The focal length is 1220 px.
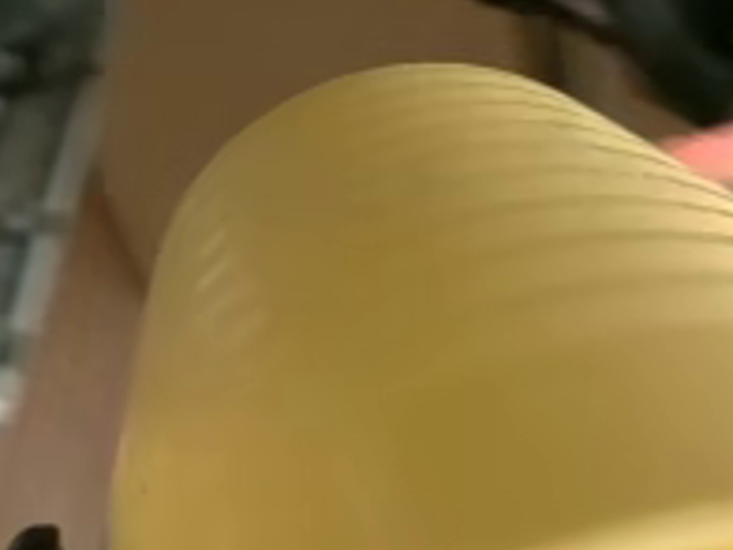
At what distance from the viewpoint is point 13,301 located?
44.3 cm

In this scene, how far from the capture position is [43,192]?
0.522 metres

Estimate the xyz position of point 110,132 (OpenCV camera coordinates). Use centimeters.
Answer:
(-20.5, -11.3, 95.2)

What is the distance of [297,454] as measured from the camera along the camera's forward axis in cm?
6.8

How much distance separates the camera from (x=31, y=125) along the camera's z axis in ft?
1.895

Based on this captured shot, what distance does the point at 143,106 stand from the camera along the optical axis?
0.945 m

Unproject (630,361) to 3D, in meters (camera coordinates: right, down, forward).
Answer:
(0.013, 0.004, 0.066)

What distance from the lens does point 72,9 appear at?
0.738 m

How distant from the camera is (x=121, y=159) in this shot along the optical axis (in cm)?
96.6

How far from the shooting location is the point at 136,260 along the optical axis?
1.010 meters

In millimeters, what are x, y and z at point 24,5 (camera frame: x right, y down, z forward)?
(-192, -152, 657)

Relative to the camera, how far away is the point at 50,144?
566 mm
